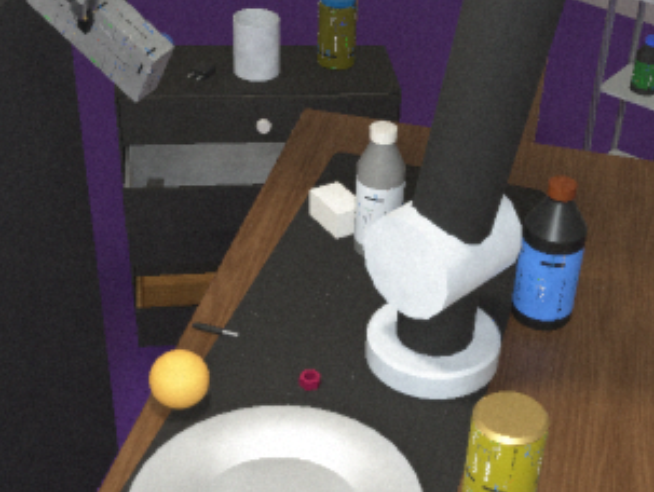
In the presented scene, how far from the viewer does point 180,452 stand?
1058 millimetres

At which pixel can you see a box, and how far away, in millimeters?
(109, 31), 1369 millimeters

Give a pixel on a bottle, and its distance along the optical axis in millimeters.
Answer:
[549, 260], 1187 millimeters

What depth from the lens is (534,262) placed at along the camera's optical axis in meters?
1.198

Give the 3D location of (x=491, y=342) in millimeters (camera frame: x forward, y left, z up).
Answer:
(1167, -169, -99)

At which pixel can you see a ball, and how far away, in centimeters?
[180, 378], 109.3 centimeters

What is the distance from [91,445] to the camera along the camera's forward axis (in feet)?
6.591

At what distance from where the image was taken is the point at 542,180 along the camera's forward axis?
150.9 centimetres

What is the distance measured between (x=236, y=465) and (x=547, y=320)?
1.266 feet

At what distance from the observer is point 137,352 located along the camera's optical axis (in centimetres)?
238.2

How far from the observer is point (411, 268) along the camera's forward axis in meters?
1.076

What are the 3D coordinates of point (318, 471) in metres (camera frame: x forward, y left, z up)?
(1.054, 0.008, -0.209)

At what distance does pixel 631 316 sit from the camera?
1267mm

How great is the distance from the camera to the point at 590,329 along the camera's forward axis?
1245 millimetres
